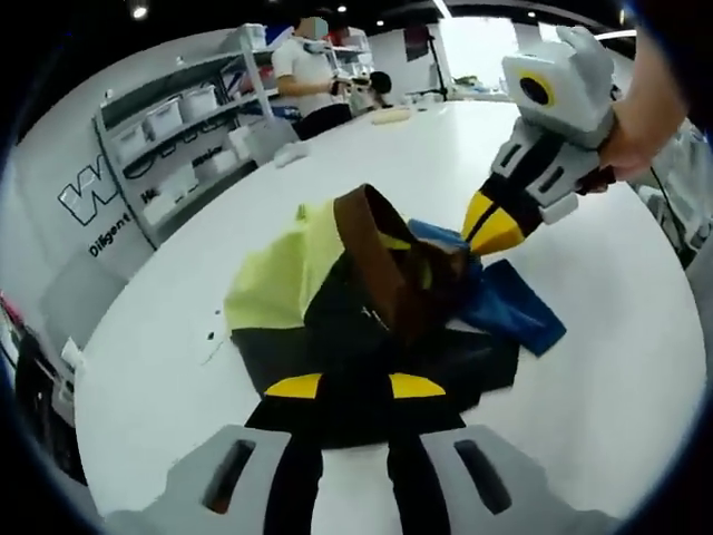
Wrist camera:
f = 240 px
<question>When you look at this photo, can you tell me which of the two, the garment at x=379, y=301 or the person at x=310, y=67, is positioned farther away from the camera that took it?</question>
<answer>the person</answer>
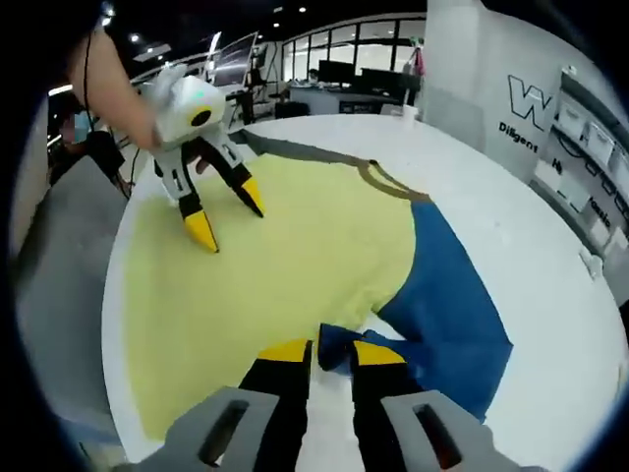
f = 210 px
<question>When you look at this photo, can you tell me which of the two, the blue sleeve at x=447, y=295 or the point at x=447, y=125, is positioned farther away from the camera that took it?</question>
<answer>the point at x=447, y=125</answer>
